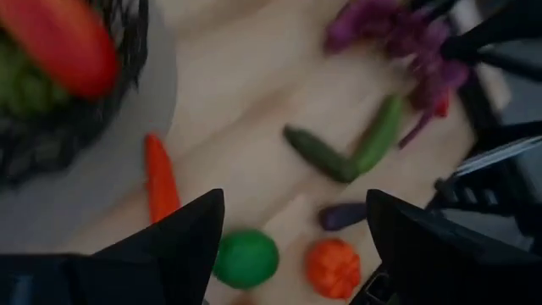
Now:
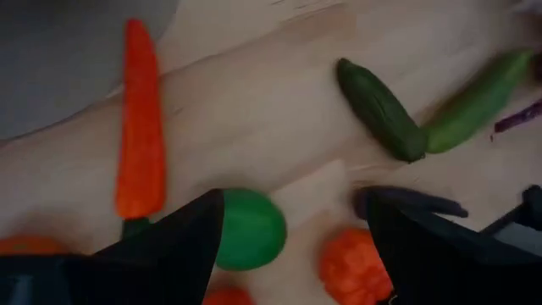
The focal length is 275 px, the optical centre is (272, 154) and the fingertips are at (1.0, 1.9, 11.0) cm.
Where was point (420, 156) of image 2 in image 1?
[355, 176]
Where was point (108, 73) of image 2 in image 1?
[135, 171]
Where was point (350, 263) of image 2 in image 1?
[326, 265]
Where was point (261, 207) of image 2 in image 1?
[255, 239]
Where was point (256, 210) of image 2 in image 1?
[252, 242]
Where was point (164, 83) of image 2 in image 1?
[173, 168]
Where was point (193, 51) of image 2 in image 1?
[189, 142]
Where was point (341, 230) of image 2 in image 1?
[316, 244]
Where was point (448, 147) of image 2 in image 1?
[371, 167]
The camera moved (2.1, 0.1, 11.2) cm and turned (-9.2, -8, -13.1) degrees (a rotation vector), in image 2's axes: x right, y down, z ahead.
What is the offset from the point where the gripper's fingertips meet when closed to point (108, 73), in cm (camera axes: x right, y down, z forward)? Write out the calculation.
Match in image 1: (135, 171)
Lens distortion: small
Corrected for the turn = (135, 171) rotated by (9.2, 8, 13.1) degrees = (183, 101)
Parallax in x = 183 − 108 = 75 px
Pixels from centre = 183 − 272 = -89 px
Depth = (focal length × move right − pixels from centre × move ahead) / parallax = (275 × 2.1 − (-89) × 11.2) / 75 = (577.5 − (-996.8)) / 75 = 1574.3 / 75 = 21.0 cm
Right of the camera = (x − centre x) × depth / focal length = (108 − 272) × 21.0 / 275 = -12.5 cm
Down from the camera = (y − centre y) × depth / focal length = (73 − 154) × 21.0 / 275 = -6.2 cm
From the fingertips = (right, down, depth) − fingertips = (-12.5, -6.2, 21.0) − (1.0, 1.9, 11.0) = (-13.5, -8.1, 10.0) cm
Between the fingers? no
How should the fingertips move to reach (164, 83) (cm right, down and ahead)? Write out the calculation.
Match in image 1: (173, 168)
Lens distortion: small
Corrected for the turn = (173, 168) rotated by (9.2, 8, 13.1) degrees = (218, 106)
Parallax in x = 218 − 164 = 54 px
Pixels from centre = 218 − 272 = -54 px
Depth = (focal length × move right − pixels from centre × move ahead) / parallax = (275 × 2.1 − (-54) × 11.2) / 54 = (577.5 − (-604.8)) / 54 = 1182.3 / 54 = 21.9 cm
Right of the camera = (x − centre x) × depth / focal length = (164 − 272) × 21.9 / 275 = -8.6 cm
Down from the camera = (y − centre y) × depth / focal length = (83 − 154) × 21.9 / 275 = -5.7 cm
From the fingertips = (right, down, depth) − fingertips = (-8.6, -5.7, 21.9) − (1.0, 1.9, 11.0) = (-9.6, -7.6, 10.9) cm
Between the fingers? no
